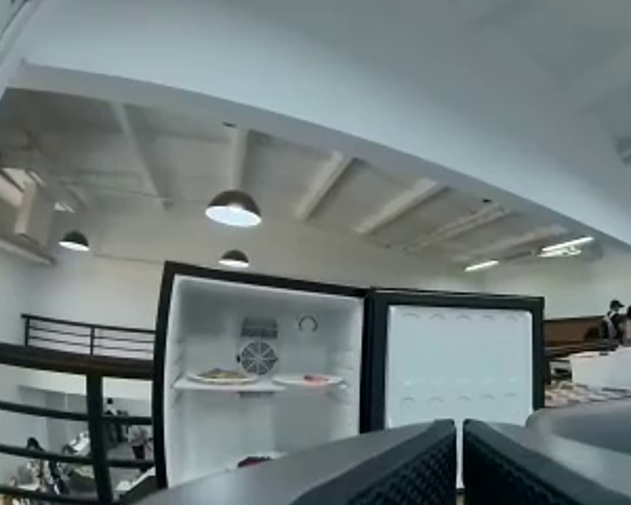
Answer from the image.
Operator: Checking: how far is the spot at pixel [522, 234] from my camera right now?
[A] 6.8 m
[B] 4.7 m
Robot: B
Operator: Check whether the distance from the camera to the spot at pixel [385, 369] exceeds 1.4 m.
[A] Yes
[B] No
Robot: B
Operator: For this image, determine the depth of the spot at pixel [169, 163].
[A] 3.3 m
[B] 4.9 m
Robot: B
Operator: Which is at a greater distance from the camera, the spot at pixel [228, 112] or the spot at pixel [550, 127]?
[A] the spot at pixel [228, 112]
[B] the spot at pixel [550, 127]
Robot: B
Operator: The spot at pixel [211, 234] vs the spot at pixel [594, 148]: is the first one farther from the camera?
[A] Yes
[B] No
Robot: A
